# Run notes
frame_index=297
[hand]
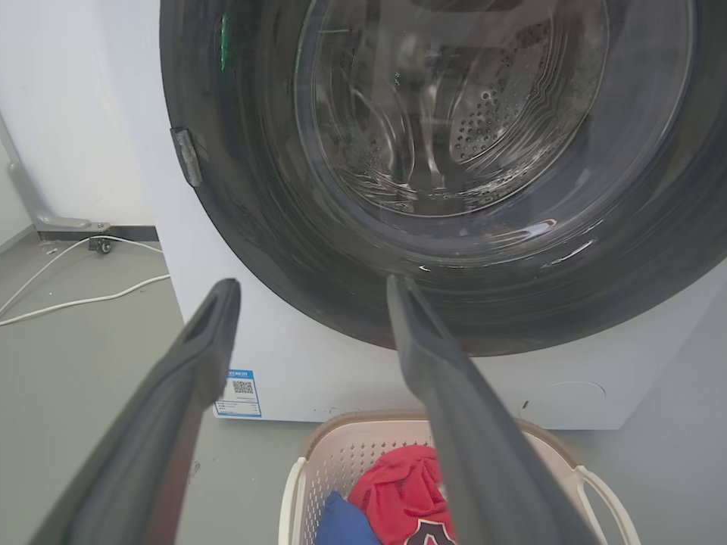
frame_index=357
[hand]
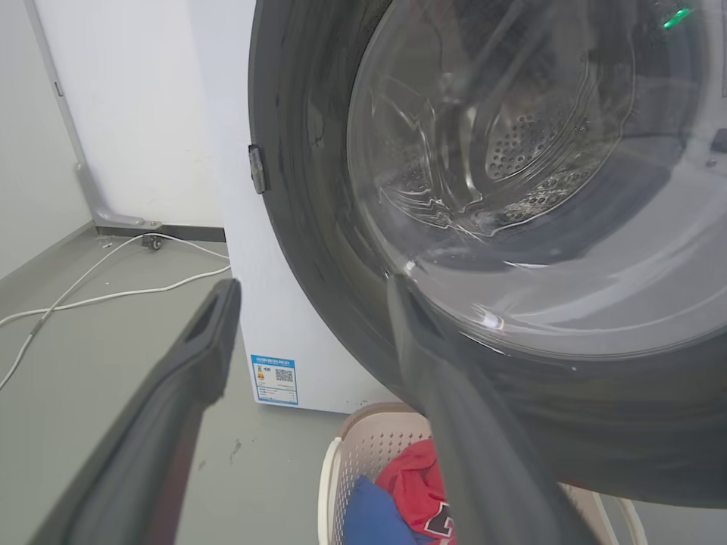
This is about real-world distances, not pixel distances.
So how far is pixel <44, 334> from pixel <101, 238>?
0.424 m
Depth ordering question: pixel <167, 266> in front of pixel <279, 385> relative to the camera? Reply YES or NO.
NO
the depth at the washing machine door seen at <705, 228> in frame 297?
0.318 m
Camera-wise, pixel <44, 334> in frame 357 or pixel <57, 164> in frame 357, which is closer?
pixel <44, 334> in frame 357
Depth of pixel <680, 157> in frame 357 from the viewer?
0.370 m
